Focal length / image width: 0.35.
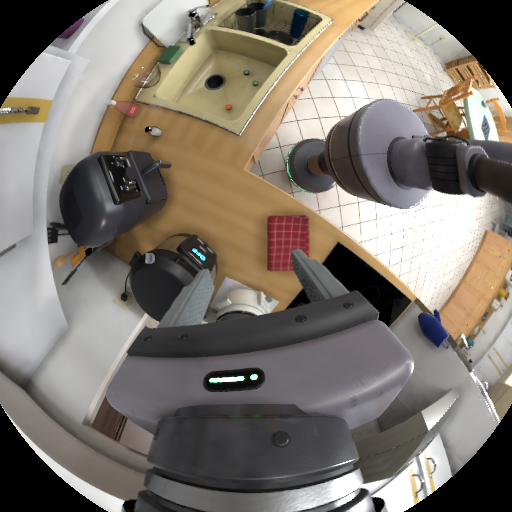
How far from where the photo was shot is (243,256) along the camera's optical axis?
0.707m

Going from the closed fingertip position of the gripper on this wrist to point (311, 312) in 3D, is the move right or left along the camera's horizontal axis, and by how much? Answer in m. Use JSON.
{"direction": "right", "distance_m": 0.027}

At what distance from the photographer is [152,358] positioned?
0.055 m

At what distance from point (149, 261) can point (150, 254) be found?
0.020m

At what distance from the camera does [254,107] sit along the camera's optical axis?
467mm

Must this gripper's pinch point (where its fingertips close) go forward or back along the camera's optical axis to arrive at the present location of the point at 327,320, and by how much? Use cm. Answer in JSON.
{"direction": "back", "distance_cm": 12.5}

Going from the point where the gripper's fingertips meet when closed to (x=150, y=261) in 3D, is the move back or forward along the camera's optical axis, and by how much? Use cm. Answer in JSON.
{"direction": "forward", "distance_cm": 24.8}

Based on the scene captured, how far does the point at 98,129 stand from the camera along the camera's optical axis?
371mm

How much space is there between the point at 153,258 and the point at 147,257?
0.019 meters

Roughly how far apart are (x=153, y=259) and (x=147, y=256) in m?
0.020

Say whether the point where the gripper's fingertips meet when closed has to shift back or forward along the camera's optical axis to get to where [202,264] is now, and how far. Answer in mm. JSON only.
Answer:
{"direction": "forward", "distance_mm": 353}

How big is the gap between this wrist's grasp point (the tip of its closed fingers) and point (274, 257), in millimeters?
503

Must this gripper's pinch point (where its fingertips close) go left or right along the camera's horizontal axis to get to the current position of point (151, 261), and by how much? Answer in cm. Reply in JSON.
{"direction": "left", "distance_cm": 28.3}

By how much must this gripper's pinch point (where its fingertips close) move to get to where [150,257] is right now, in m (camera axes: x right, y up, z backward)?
(-0.287, 0.011, -0.248)

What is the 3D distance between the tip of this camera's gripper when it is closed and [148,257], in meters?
0.376

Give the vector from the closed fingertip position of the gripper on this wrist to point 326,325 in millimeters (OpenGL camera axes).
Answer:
(30, -10, 127)

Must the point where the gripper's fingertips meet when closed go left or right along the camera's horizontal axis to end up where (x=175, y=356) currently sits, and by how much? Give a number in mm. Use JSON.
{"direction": "left", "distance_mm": 27}

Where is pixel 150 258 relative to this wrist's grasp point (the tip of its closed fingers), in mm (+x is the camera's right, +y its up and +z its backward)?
(-286, 8, -248)

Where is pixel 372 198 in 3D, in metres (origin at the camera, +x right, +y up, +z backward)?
(0.359, 0.177, -0.448)

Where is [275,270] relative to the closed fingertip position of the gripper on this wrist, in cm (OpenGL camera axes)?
(8.3, -4.3, -51.9)
